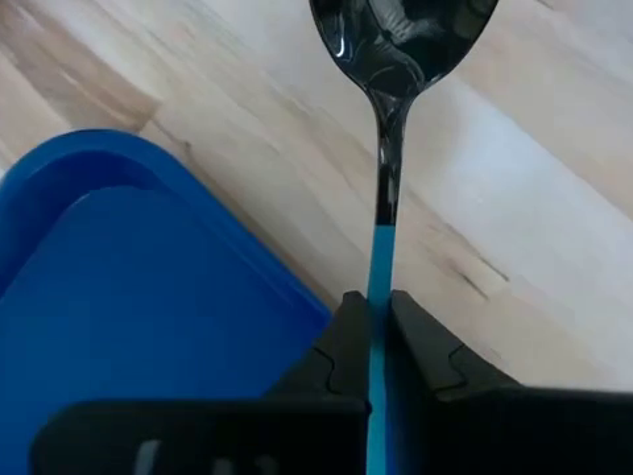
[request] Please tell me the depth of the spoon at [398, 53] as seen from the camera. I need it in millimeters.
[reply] ~85 millimeters
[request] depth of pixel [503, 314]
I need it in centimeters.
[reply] ~16 centimeters
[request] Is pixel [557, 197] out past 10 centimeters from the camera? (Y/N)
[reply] Y
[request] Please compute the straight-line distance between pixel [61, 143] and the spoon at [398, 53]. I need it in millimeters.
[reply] ~171 millimeters
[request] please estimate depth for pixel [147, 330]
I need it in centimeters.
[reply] ~21 centimeters
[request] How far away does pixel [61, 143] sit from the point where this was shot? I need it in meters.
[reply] ~0.20 meters
